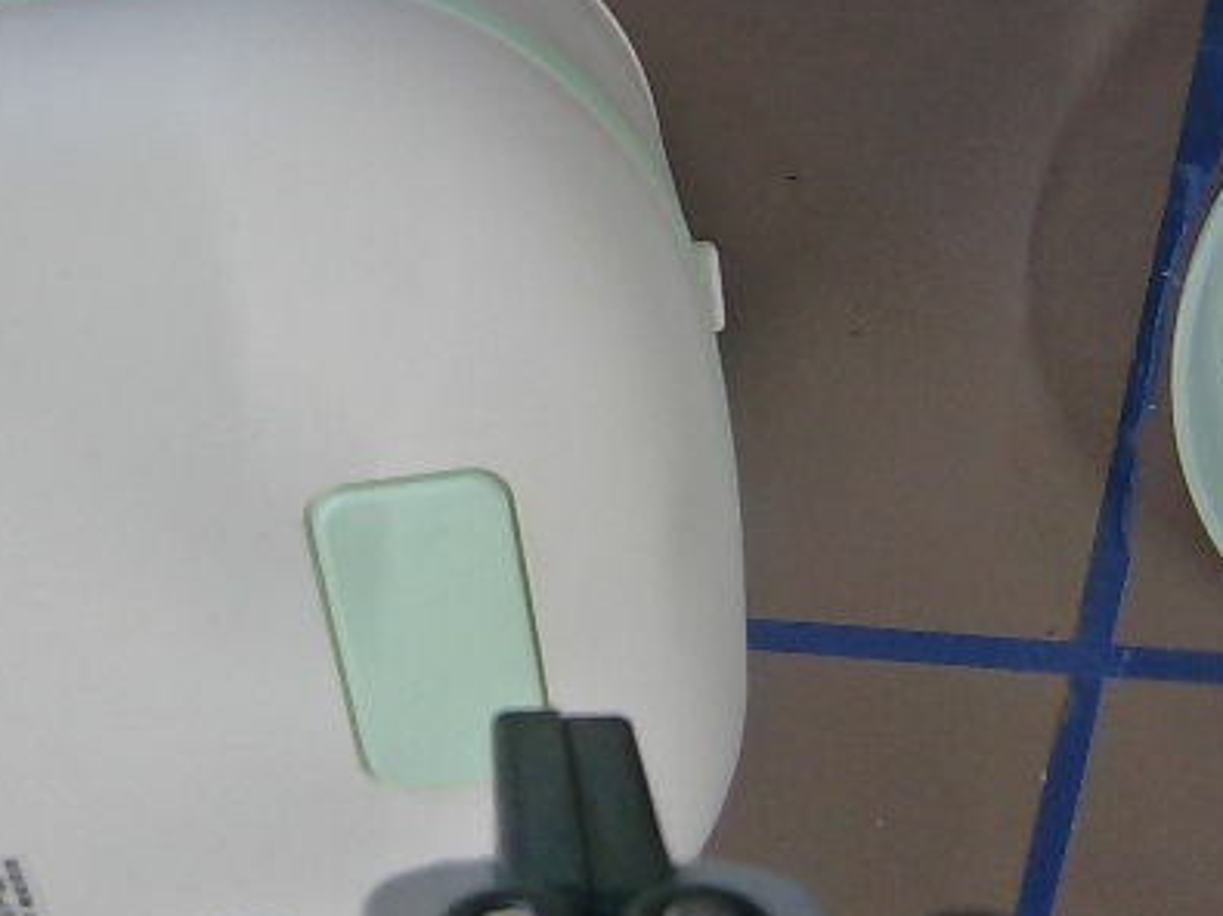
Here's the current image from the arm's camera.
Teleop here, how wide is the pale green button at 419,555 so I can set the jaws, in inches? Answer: roughly 1.0 inches
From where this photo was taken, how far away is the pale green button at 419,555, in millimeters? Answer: roughly 176 millimeters
